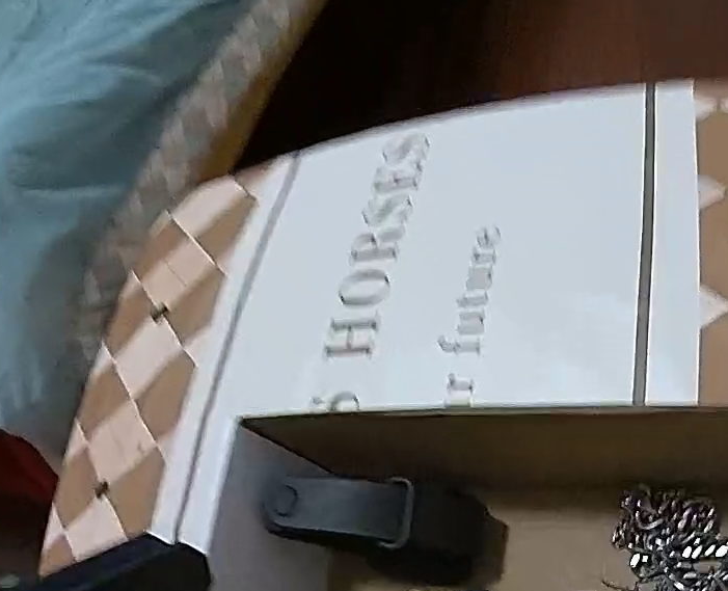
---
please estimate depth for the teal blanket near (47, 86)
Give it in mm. 517
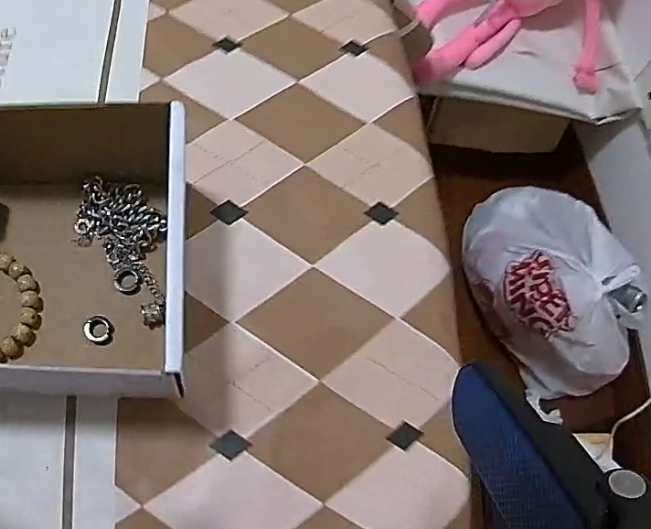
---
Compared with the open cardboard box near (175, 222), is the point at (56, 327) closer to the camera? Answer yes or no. no
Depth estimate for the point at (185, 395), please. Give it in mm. 258
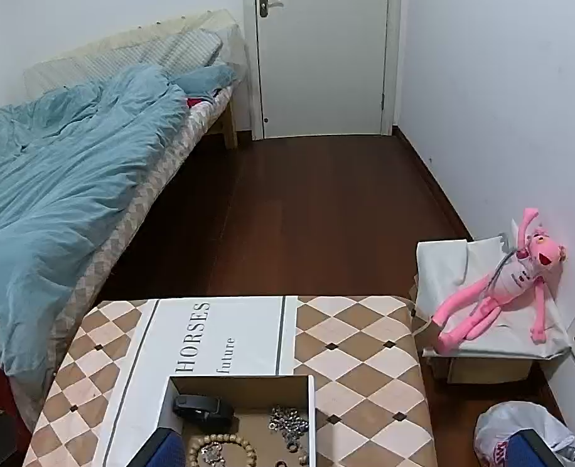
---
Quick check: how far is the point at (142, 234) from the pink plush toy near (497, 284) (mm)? 1484
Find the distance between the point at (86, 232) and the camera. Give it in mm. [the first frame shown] 508
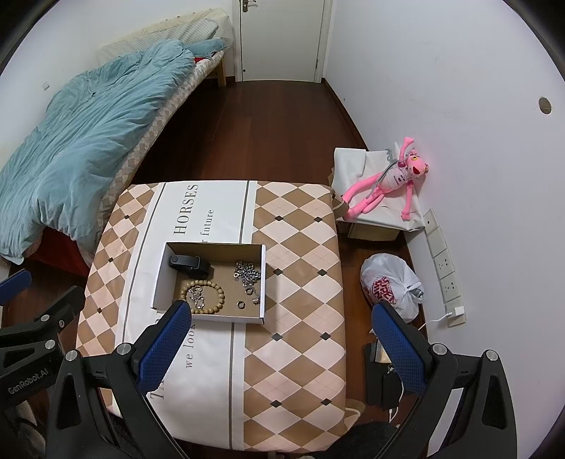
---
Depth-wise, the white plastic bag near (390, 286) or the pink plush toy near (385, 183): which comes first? white plastic bag
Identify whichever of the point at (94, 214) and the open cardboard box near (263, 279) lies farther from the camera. point at (94, 214)
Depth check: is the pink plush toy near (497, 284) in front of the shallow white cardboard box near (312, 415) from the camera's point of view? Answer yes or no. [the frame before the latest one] no
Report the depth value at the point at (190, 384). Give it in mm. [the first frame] 365
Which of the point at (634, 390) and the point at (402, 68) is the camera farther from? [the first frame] point at (402, 68)
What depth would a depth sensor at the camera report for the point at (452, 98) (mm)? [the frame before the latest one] 1491
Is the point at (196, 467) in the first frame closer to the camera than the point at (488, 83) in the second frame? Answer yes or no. yes
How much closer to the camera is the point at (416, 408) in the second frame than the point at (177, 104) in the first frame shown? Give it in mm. 339
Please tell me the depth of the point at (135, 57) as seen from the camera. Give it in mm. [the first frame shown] 561
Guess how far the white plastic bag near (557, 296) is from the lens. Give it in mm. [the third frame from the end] 620
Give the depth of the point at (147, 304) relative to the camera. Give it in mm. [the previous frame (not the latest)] 653
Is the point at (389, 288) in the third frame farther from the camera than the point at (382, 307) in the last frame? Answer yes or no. yes
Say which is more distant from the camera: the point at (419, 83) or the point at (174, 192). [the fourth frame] point at (419, 83)
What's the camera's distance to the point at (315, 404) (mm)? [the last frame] 287
